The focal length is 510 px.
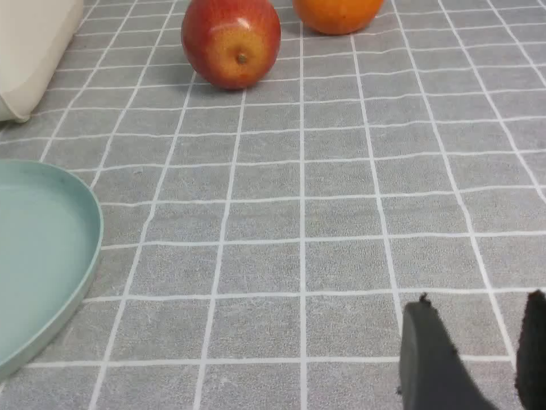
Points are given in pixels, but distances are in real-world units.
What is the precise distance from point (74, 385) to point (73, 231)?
0.345ft

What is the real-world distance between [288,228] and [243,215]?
31 millimetres

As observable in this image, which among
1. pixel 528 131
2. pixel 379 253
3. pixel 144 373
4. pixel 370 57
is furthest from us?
pixel 370 57

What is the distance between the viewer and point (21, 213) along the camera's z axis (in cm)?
33.3

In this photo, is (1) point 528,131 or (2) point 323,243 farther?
(1) point 528,131

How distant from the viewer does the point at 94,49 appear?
0.52 metres

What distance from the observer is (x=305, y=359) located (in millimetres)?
243

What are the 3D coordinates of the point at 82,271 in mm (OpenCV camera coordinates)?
(-107, 37, 290)

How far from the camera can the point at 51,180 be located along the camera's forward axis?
1.134 ft

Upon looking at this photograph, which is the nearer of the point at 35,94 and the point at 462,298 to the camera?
the point at 462,298

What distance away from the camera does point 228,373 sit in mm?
241

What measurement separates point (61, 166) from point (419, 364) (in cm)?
34.4

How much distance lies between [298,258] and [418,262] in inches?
2.58

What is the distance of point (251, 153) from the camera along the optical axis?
1.212ft

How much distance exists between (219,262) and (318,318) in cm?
6.8

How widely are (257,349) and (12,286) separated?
145 millimetres

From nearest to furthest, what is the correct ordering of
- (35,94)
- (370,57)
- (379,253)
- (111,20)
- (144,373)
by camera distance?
(144,373) → (379,253) → (35,94) → (370,57) → (111,20)

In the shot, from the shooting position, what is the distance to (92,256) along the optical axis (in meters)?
0.29

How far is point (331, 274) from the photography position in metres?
0.28

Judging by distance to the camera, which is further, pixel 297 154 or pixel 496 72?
pixel 496 72

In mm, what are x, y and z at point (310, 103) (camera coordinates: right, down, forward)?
(30, -81, 414)

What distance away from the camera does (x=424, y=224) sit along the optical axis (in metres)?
0.30

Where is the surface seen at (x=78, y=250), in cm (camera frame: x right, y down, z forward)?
(-11.4, 2.7, 30.4)
